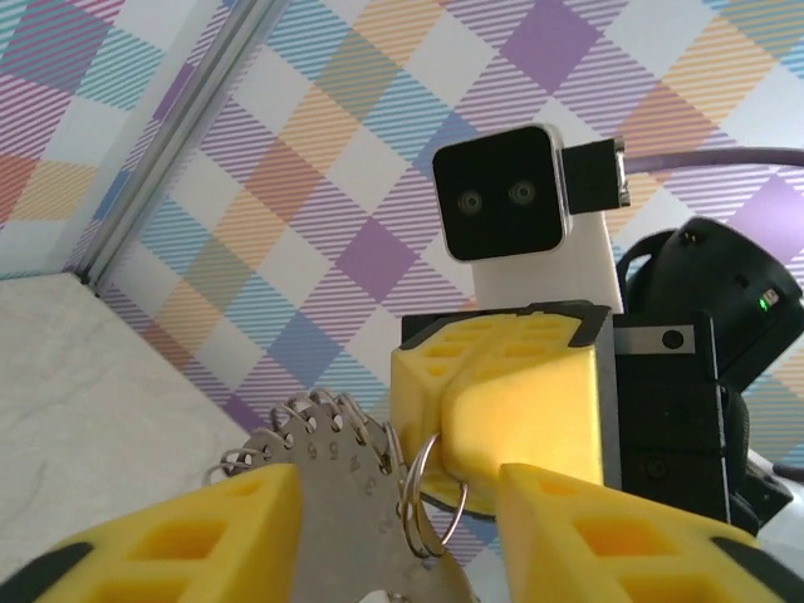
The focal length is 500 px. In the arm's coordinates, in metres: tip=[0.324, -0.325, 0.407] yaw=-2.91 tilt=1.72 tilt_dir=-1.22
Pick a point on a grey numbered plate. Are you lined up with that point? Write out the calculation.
Grey numbered plate: at (356, 553)
Spot straight below the gripper: (399, 489)
Gap right in the picture ~ 0.006 m, after correcting for the viewing angle (in raw pixels, the point is left of the landing spot)
Gap up in the picture ~ 0.010 m, after correcting for the viewing angle (in raw pixels, the point is below the landing spot)
Picture right, in the arm's axes = (cos(yaw), sin(yaw)) = (cos(-2.91), sin(-2.91)) = (-0.973, -0.230)
Picture up, in the arm's axes = (-sin(yaw), cos(yaw)) = (0.230, -0.973)
Move = gap right * picture right + gap up * picture up = 0.006 * (-0.973, -0.230) + 0.010 * (0.230, -0.973) = (-0.004, -0.011) m
Target = tip + move = (0.324, -0.325) + (-0.004, -0.011) = (0.320, -0.336) m
Distance to move = sqrt((-0.004)**2 + (-0.011)**2) = 0.012 m
Lined up (within 0.02 m)? 0.012 < 0.02, so yes
